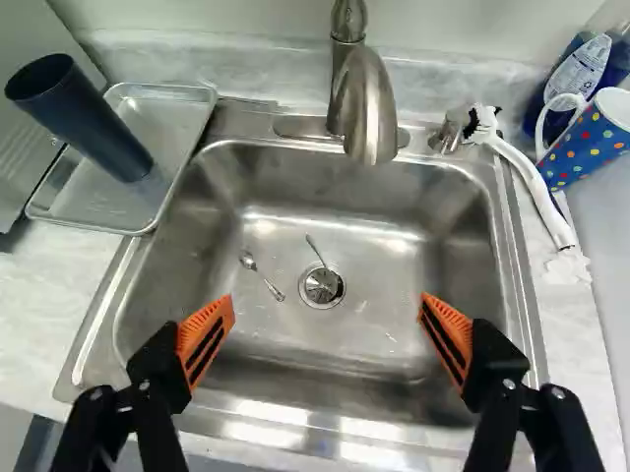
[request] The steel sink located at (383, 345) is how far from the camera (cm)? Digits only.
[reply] 50.7
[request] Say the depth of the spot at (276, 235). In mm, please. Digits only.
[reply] 599
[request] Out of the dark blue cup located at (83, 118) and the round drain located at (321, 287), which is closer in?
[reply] dark blue cup
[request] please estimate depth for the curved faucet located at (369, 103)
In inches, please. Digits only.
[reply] 7.9
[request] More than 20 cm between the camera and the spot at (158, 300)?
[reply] Yes.
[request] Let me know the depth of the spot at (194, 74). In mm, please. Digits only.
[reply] 461
